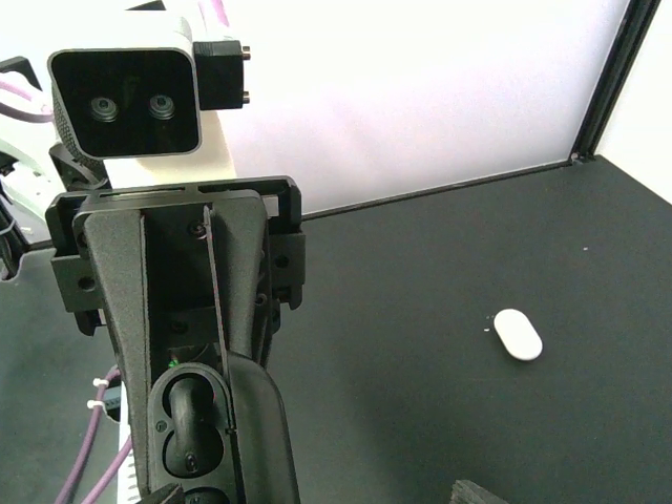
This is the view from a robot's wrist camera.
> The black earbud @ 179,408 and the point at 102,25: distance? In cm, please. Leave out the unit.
11.8
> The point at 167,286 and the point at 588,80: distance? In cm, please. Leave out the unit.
86.7
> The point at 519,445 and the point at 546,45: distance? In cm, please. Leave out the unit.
60.0
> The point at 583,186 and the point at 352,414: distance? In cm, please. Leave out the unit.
57.3
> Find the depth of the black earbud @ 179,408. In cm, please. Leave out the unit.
12.4
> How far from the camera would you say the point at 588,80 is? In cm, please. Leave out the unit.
80.6
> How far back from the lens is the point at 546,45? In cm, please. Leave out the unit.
73.0
